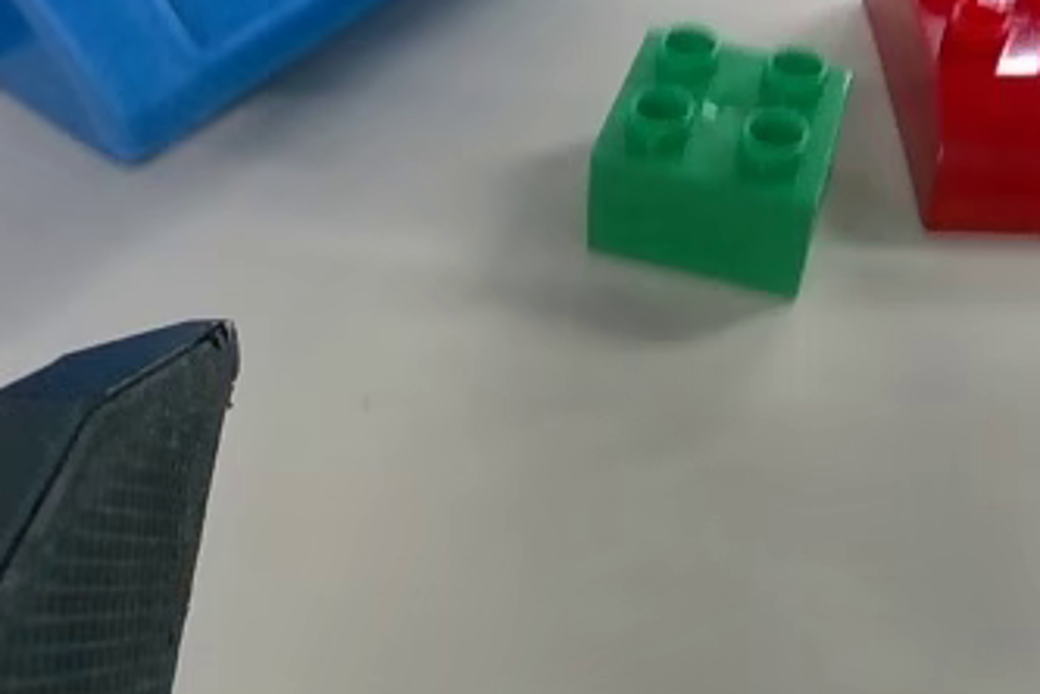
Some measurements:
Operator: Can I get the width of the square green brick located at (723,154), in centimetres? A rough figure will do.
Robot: 3cm.
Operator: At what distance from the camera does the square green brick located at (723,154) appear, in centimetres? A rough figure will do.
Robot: 17cm.
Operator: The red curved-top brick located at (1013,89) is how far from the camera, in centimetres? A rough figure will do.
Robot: 18cm.
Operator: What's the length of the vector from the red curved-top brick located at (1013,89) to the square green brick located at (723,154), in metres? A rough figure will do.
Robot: 0.05m.
